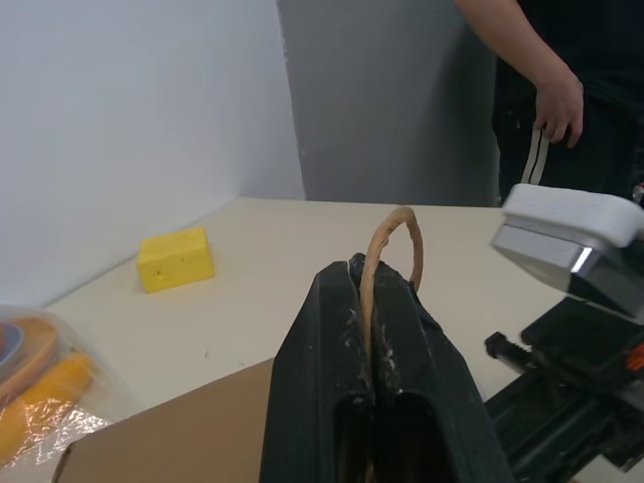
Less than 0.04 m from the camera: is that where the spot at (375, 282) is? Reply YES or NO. NO
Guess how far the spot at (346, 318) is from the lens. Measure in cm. Approximately 6.8 cm.
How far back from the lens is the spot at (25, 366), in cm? Depth: 38.3 cm.
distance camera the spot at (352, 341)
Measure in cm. That's 6.4 cm.
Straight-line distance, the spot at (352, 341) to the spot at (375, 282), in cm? Around 1.6 cm, point to point.
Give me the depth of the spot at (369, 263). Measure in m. Around 0.078 m.
